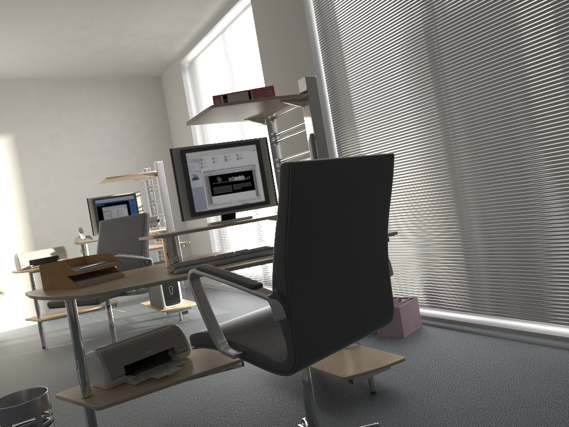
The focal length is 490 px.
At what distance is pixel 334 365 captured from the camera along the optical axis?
235 centimetres

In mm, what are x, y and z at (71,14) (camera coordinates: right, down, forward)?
(-1968, -1845, 4563)

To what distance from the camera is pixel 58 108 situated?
246 inches

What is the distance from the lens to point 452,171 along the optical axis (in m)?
2.97

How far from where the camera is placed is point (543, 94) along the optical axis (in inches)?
95.5

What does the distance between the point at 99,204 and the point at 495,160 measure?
372 cm

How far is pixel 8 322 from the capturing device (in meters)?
5.83

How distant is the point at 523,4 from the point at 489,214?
110cm

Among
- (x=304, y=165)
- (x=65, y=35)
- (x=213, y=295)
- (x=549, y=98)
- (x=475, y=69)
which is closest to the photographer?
(x=304, y=165)

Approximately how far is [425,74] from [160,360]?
2.24m

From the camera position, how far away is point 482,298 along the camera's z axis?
9.59 ft

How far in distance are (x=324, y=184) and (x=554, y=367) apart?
1.61 meters

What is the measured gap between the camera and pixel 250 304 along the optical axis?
4885mm

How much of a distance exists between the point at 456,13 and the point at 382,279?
1.86 metres

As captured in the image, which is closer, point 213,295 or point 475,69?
point 475,69

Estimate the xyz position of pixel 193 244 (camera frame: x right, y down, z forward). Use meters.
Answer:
(-1.27, 0.43, 6.88)

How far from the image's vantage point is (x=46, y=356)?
4.14 meters

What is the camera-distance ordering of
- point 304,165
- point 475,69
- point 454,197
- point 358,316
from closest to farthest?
1. point 304,165
2. point 358,316
3. point 475,69
4. point 454,197

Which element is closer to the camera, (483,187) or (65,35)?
(483,187)

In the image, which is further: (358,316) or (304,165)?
(358,316)

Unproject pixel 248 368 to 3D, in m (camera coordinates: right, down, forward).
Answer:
(-0.21, 0.93, 2.95)

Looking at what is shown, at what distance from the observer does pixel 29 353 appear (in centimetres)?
438

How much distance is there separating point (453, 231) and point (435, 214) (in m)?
0.17
